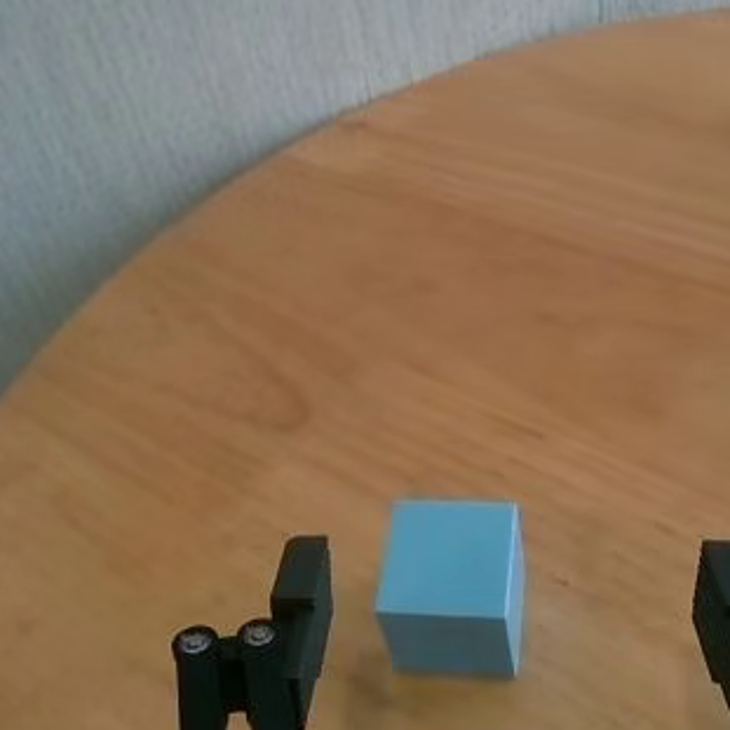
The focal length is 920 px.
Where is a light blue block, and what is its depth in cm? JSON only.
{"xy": [449, 604], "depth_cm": 20.1}
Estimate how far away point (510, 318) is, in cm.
30.5
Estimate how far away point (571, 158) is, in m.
0.363
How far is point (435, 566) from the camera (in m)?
0.207
